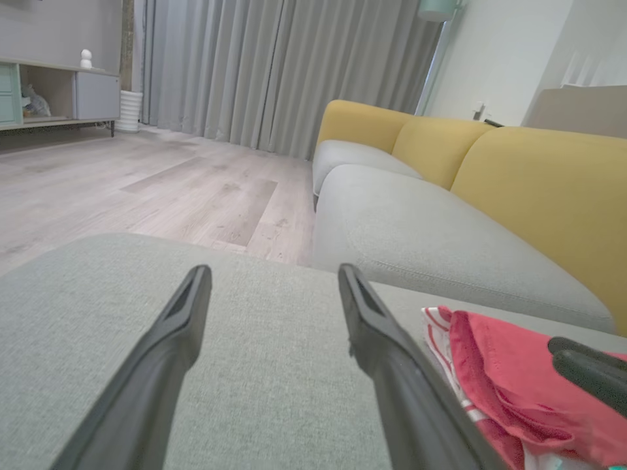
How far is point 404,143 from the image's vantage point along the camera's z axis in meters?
2.481

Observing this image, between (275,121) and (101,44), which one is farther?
(275,121)

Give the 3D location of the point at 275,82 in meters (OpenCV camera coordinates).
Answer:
(-0.405, -1.597, 3.364)

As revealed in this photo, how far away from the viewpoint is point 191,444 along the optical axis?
0.549 feet

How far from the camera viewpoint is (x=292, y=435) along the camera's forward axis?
18.9cm

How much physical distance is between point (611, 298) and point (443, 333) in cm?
66.7

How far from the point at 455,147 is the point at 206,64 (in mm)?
2775

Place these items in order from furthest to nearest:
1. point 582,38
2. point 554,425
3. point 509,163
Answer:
point 582,38 > point 509,163 > point 554,425

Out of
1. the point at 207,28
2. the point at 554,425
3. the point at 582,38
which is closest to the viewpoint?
the point at 554,425

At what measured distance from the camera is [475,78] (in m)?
2.350

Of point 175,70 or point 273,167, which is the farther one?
point 175,70

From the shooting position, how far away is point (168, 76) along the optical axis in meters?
3.298

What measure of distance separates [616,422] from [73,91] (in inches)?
107.23

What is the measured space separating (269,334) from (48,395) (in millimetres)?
160

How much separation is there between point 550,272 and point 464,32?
8.969ft

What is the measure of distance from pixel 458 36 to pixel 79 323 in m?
3.419

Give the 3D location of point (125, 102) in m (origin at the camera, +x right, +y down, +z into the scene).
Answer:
(-1.661, -1.189, 2.664)

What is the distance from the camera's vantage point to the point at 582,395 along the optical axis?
227mm

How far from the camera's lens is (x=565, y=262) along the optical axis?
2.900 feet

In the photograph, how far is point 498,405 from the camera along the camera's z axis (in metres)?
0.218

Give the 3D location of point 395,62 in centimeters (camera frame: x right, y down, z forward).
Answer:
(80.5, -171.7, 334.7)

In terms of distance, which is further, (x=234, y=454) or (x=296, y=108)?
(x=296, y=108)

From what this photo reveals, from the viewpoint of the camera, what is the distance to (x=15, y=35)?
1732mm
